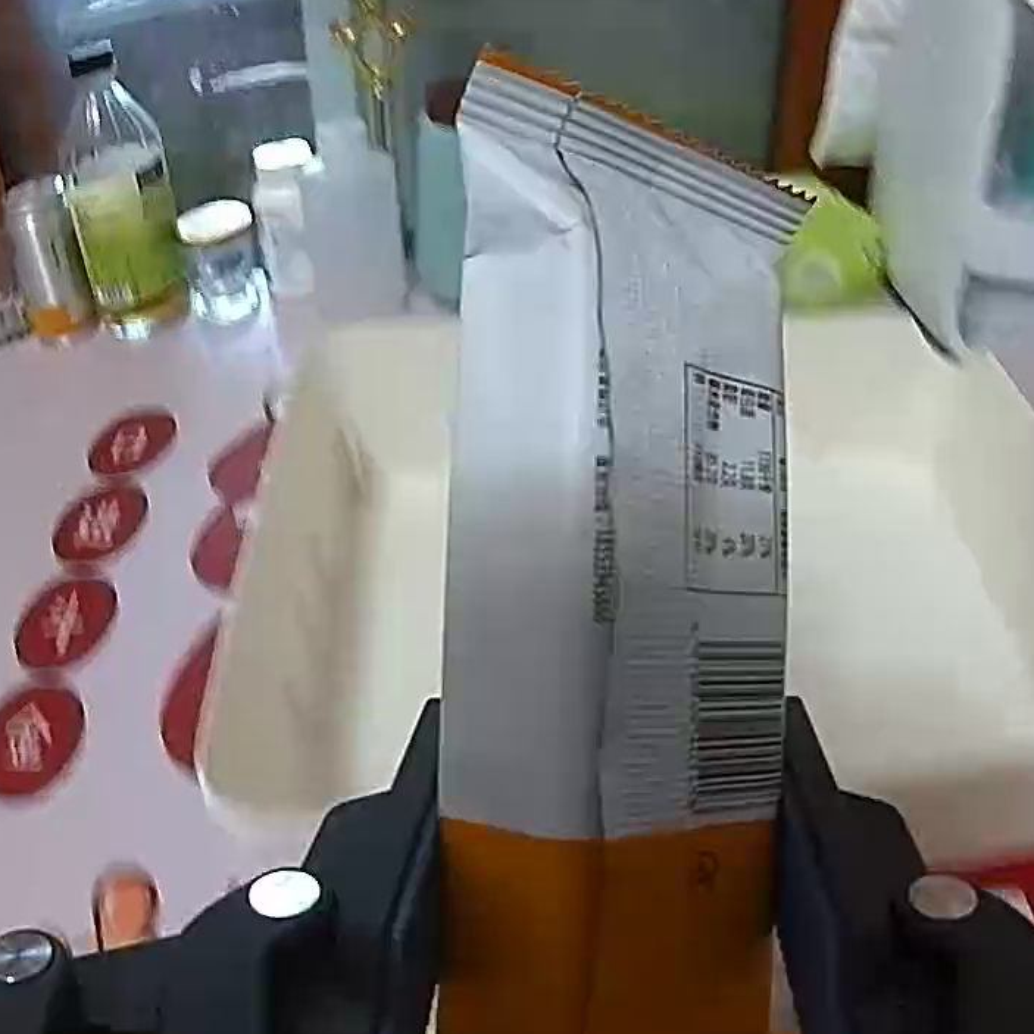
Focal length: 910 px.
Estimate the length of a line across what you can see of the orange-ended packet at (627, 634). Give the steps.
Physical size ≈ 3.8 cm
Edge pixels: (445, 627), (783, 641)
Size in pixels = √((783 − 445)² + (641 − 627)²) = 338 px
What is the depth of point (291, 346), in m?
0.55
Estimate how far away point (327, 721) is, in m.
0.33
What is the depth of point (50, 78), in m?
0.52
